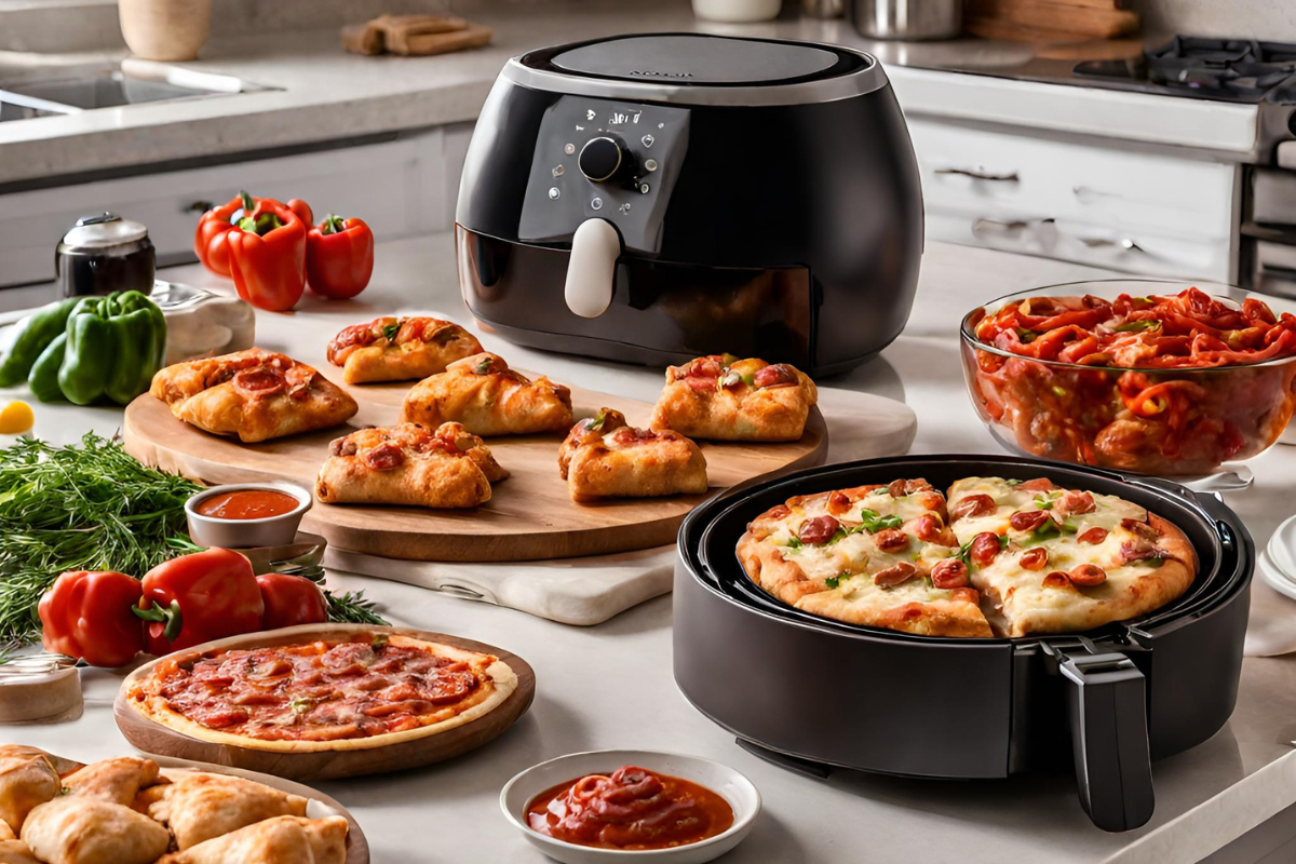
Operator: How far off is the pizza roll located at (253, 395) from whoever took this picture? I need it in metres. Roughly is fine. Leave out the unit.
Robot: 1.4
Operator: What is the distance between the camera and the pepperoni pizza located at (967, 556)? I need it in metres. Roughly is fine. Leave out the unit.
Robot: 1.1
Operator: Distance of the pizza roll located at (253, 395) relative to the pepperoni pizza located at (967, 556)? I need it in metres. Roughly is fine. Leave out the unit.
Robot: 0.5
Operator: What's the distance to the air fryer basket from the camera position? I need it in metres. Roughly is fine. Leave out the unit.
Robot: 1.0
Operator: How far back from the lens is the spot at pixel (796, 429)? I need it in metres. Roughly is fine. Leave out the unit.
Robot: 1.4
